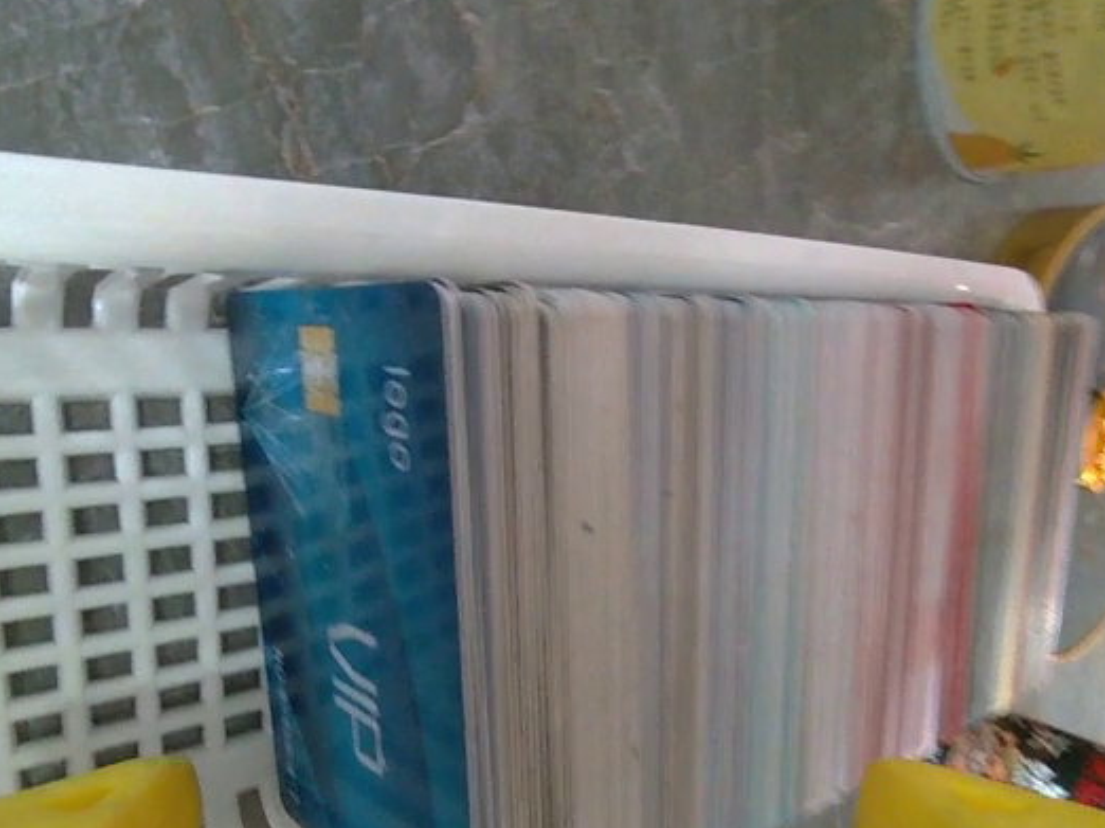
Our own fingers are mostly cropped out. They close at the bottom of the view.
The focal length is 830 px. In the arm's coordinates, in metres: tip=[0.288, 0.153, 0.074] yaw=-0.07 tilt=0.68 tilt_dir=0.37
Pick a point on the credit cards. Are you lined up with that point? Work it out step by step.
Credit cards: pixel (691, 619)
Spot straight below the gripper: (510, 781)
Error right in the picture ≈ 0.030 m
Error up in the picture ≈ 0.014 m
Picture right, in the arm's axes = (cos(yaw), sin(yaw)) = (cos(-0.07), sin(-0.07)) = (0.998, -0.070)
Picture up, in the arm's axes = (-sin(yaw), cos(yaw)) = (0.070, 0.998)
Move = error right · picture right + error up · picture up = 0.030 · (0.998, -0.070) + 0.014 · (0.070, 0.998) = (0.031, 0.012) m
New position = tip + move = (0.288, 0.153) + (0.031, 0.012) = (0.319, 0.165) m
Distance to move = √(0.031² + 0.012²) = 0.033 m
Lined up (within 0.02 m)? 0.033 ≥ 0.02, so no
